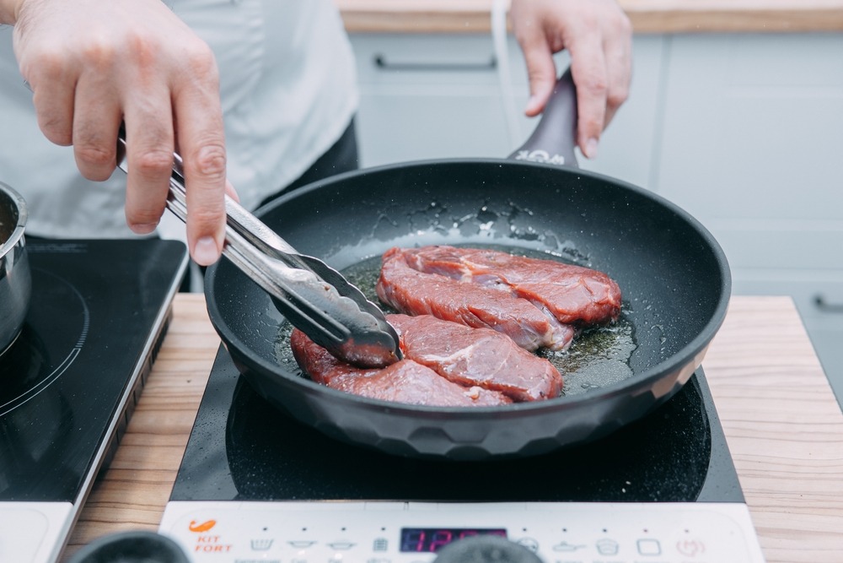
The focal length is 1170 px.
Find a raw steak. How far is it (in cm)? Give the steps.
Location: (500, 291)
Opposite edges: (382, 274), (620, 310)
Size in the image = √((620 − 382)² + (310 − 274)²) = 241 px
Actual size ≈ 13.9 cm
Distance = focal length × actual size / size in the image = 1170 × 13.9 / 241 = 67.5 cm
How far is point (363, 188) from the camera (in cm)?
74.4
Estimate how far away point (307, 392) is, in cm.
51.6
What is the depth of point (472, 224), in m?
0.765
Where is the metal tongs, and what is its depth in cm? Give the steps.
Location: (297, 283)
Opposite edges: (120, 138), (393, 361)
Size in the image = √((393 − 120)² + (361 − 138)²) = 353 px
Actual size ≈ 17.4 cm
Distance = focal length × actual size / size in the image = 1170 × 17.4 / 353 = 57.7 cm
